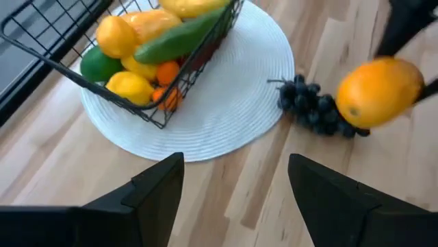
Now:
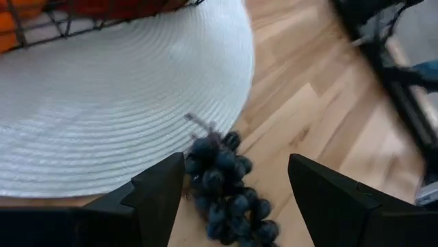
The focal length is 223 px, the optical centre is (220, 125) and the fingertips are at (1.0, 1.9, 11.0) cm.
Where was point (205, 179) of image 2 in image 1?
[297, 102]
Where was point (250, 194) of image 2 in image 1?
[325, 97]
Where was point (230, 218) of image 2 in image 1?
[323, 115]
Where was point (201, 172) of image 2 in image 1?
[292, 102]
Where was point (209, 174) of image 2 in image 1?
[297, 99]
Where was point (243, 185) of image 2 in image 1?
[319, 96]
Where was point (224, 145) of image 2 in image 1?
[297, 82]
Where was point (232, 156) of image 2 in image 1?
[304, 86]
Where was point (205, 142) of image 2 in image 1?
[285, 87]
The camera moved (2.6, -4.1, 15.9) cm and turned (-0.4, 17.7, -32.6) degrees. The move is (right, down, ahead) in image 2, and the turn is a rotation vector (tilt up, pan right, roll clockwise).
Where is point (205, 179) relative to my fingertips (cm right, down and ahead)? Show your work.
Match in image 1: (297, 102)
Lens distortion: small
Corrected for the turn = (297, 102) rotated by (0.4, -17.7, 32.6) degrees = (229, 126)
Disparity in y = 126 − 179 = -53 px
Pixels from centre = 126 − 125 = 1 px
Depth = (focal length × move down − pixels from centre × move ahead) / disparity = (223 × (-4.1) − 1 × 15.9) / (-53) = (-914.3 − 15.9) / (-53) = -930.2 / (-53) = 17.6 cm
Right of the camera = (x − centre x) × depth / focal length = (205 − 220) × 17.6 / 223 = -1.2 cm
Down from the camera = (y − centre y) × depth / focal length = (179 − 125) × 17.6 / 223 = 4.3 cm
From the fingertips = (right, down, depth) − fingertips = (-1.2, 4.3, 17.6) − (1.0, 1.9, 11.0) = (-2.2, 2.4, 6.6) cm
Is that point where the fingertips would close? no
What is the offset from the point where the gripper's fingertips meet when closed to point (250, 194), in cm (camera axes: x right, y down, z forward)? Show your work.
Match in image 1: (325, 97)
Lens distortion: small
Corrected for the turn = (325, 97) rotated by (0.4, -17.7, 32.6) degrees = (252, 135)
Disparity in y = 135 − 194 = -59 px
Pixels from centre = 135 − 125 = 10 px
Depth = (focal length × move down − pixels from centre × move ahead) / disparity = (223 × (-4.1) − 10 × 15.9) / (-59) = (-914.3 − 159) / (-59) = -1073.3 / (-59) = 18.2 cm
Right of the camera = (x − centre x) × depth / focal length = (250 − 220) × 18.2 / 223 = 2.4 cm
Down from the camera = (y − centre y) × depth / focal length = (194 − 125) × 18.2 / 223 = 5.6 cm
From the fingertips = (right, down, depth) − fingertips = (2.4, 5.6, 18.2) − (1.0, 1.9, 11.0) = (1.4, 3.7, 7.2) cm
Is that point where the fingertips would close? no
